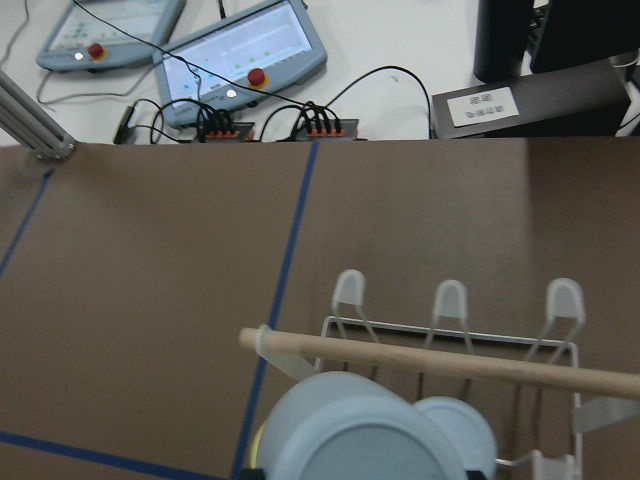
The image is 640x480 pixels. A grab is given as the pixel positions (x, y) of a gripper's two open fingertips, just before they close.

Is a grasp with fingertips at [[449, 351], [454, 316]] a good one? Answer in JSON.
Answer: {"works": true}

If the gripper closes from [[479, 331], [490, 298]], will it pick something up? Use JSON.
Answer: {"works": false, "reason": "misses"}

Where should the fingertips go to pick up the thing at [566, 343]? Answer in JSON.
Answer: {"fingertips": [[446, 347], [448, 320]]}

